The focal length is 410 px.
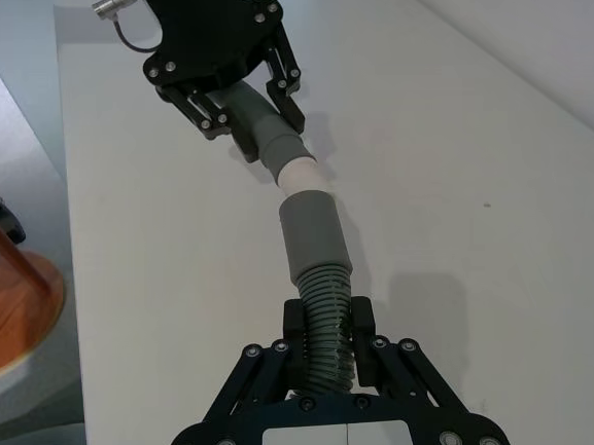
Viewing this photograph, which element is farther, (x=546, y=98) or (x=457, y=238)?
(x=546, y=98)

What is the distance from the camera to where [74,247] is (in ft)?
0.976

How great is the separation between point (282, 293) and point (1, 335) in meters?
0.998

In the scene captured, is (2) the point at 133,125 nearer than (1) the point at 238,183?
No

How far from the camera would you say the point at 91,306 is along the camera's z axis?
267 millimetres

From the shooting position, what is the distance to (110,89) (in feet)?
1.352

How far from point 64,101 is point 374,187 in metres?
0.312

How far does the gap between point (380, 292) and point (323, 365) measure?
0.450ft

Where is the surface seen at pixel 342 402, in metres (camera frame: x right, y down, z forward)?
(0.013, 0.050, 0.111)

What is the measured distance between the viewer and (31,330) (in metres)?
0.975

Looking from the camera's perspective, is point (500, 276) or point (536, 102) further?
point (536, 102)

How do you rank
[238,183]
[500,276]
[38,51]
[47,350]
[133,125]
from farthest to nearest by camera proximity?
[47,350] → [38,51] → [133,125] → [238,183] → [500,276]

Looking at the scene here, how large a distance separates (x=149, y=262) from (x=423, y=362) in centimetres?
21.2

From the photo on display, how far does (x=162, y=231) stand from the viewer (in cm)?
30.5

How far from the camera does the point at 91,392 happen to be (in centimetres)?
23.4

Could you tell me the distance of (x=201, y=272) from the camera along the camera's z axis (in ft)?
0.928

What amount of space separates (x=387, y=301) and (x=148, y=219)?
7.37 inches

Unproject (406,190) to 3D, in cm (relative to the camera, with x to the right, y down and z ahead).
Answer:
(9.2, -2.7, 33.6)

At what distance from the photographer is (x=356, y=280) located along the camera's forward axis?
28.3 centimetres

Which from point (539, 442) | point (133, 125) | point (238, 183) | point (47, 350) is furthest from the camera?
point (47, 350)

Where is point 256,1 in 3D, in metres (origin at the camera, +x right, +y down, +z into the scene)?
(-0.023, -0.129, 0.236)

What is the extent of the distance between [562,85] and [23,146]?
5.212 ft

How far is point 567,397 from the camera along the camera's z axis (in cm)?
23.1
